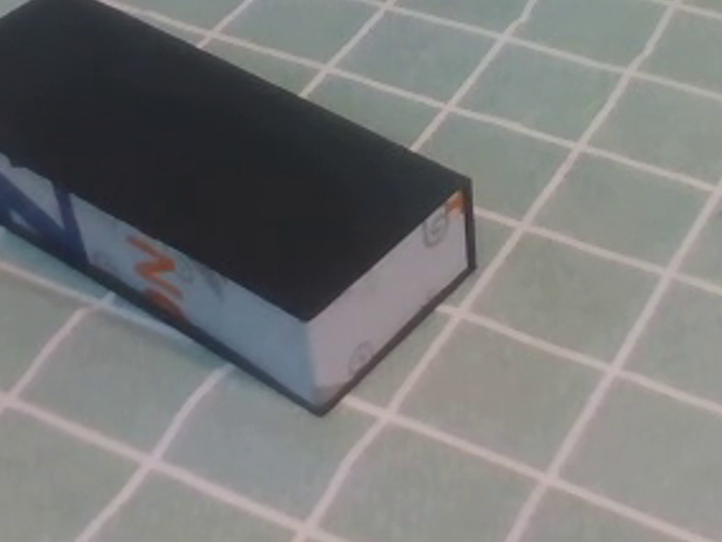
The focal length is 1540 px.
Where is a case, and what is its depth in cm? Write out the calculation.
Location: (184, 194)
Opposite edges: (114, 290), (244, 72)
Apparent size = √((244 − 114)² + (290 − 72)²) = 254 px
True size ≈ 7.6 cm
Depth = focal length × true size / apparent size = 1540 × 7.6 / 254 = 46.1 cm
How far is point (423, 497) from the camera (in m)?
0.409
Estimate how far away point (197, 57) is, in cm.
48.5
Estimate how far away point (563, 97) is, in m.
0.540
